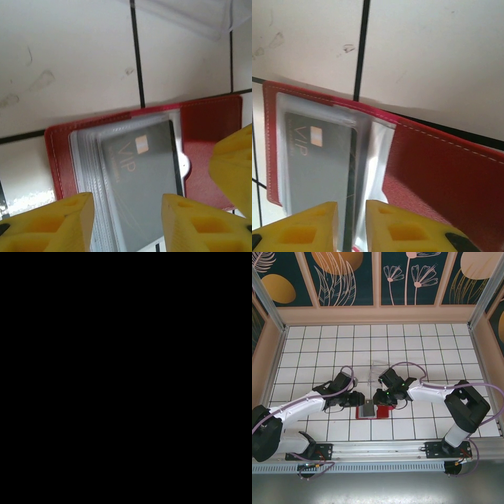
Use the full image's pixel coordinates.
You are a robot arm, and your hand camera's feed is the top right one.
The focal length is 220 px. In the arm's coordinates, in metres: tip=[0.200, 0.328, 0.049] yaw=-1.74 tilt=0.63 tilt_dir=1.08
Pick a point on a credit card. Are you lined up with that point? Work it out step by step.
Credit card: at (314, 168)
Going straight down, the gripper lands at: (382, 183)
Error right in the picture: about -0.043 m
Error up in the picture: about 0.000 m
Picture right, in the arm's axes = (cos(yaw), sin(yaw)) = (cos(-1.74), sin(-1.74)) = (-0.168, -0.986)
Picture up, in the arm's axes = (-sin(yaw), cos(yaw)) = (0.986, -0.168)
Move = error right * picture right + error up * picture up = -0.043 * (-0.168, -0.986) + 0.000 * (0.986, -0.168) = (0.007, 0.042) m
New position = tip + move = (0.200, 0.328) + (0.007, 0.042) = (0.207, 0.370) m
Length of the move = sqrt(0.007^2 + 0.042^2) = 0.043 m
Lined up (within 0.02 m)? 0.043 >= 0.02, so no
